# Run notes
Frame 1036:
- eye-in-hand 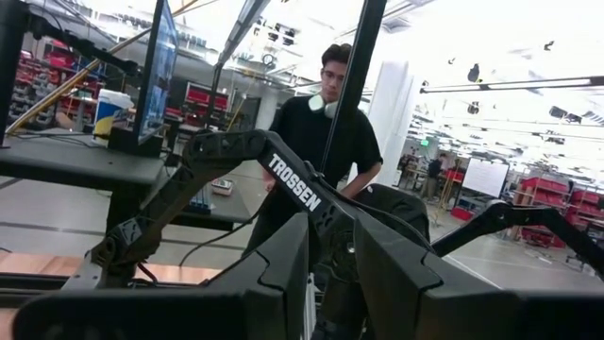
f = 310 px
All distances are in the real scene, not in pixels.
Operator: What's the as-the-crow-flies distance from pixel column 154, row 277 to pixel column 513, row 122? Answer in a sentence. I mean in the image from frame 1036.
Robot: Pixel column 154, row 277 and pixel column 513, row 122 sit about 5.26 meters from each other.
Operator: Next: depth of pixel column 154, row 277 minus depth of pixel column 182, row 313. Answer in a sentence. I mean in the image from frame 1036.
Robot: The range offset of pixel column 154, row 277 beyond pixel column 182, row 313 is 0.59 meters.
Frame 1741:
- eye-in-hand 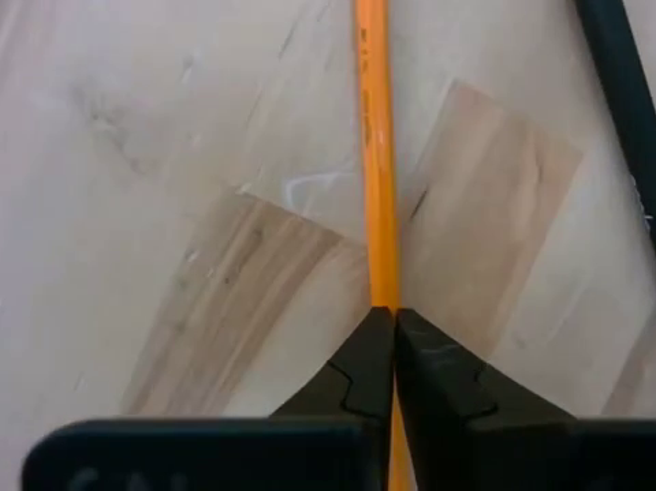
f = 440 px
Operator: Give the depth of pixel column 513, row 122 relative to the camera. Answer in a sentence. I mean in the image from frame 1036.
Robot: The distance from the camera to pixel column 513, row 122 is 4.51 meters.
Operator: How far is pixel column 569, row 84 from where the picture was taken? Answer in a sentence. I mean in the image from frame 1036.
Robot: The distance from the camera to pixel column 569, row 84 is 3.55 meters.
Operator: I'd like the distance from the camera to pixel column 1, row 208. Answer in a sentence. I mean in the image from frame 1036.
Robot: The estimated depth of pixel column 1, row 208 from the camera is 2.44 meters.
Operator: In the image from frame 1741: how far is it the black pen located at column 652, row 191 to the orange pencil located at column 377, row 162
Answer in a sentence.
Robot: The vector from the black pen located at column 652, row 191 to the orange pencil located at column 377, row 162 has a length of 0.08 meters.
